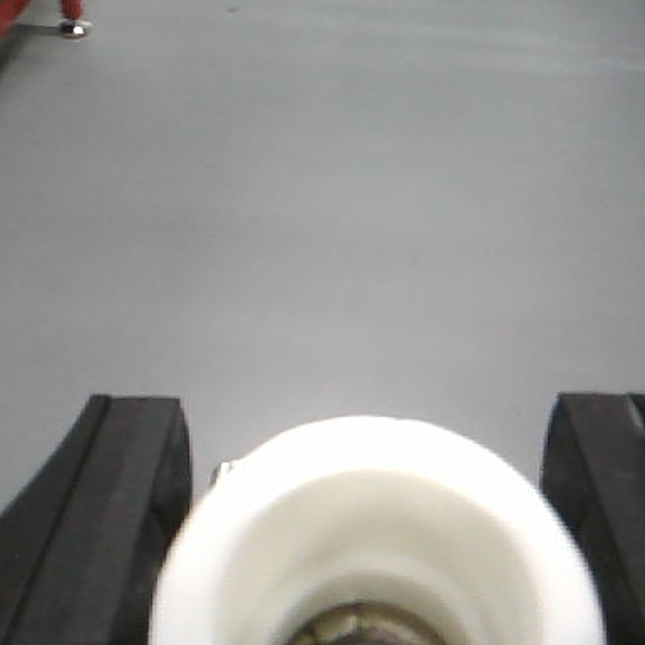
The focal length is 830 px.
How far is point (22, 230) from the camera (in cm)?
165.0
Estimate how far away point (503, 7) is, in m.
2.36
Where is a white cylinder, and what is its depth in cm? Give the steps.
Pixel: (361, 508)
Edges: (176, 537), (570, 537)
Size in the image = 570 - 176 = 394 px
Actual size ≈ 4.8 cm
Distance from the camera = focal length · actual size / size in the image = 830 · 4.8 / 394 = 10.1 cm
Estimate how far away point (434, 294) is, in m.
1.56
